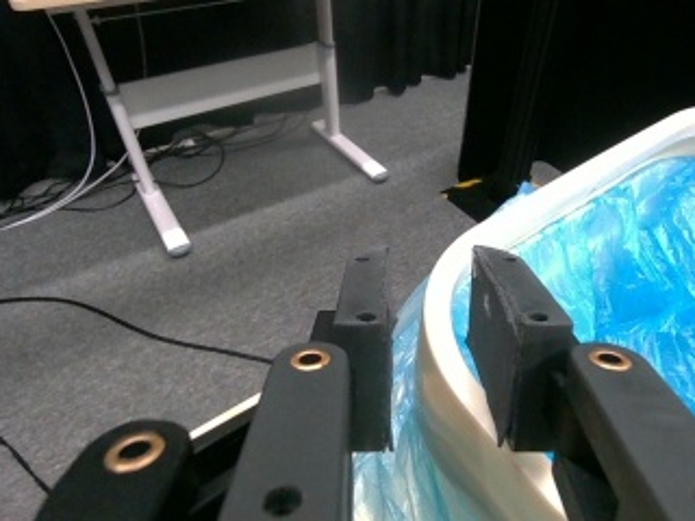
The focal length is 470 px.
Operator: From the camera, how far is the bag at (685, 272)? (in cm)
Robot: The camera is 15.0 cm from the bag at (685, 272).
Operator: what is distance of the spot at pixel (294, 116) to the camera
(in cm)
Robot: Maybe 214.9 cm.
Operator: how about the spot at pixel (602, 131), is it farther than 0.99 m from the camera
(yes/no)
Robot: Yes.
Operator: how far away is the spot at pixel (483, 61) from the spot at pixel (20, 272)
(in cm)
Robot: 149.2 cm
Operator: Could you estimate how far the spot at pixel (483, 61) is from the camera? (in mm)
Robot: Maybe 1321 mm.
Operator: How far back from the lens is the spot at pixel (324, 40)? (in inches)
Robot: I'd estimate 68.2 in.
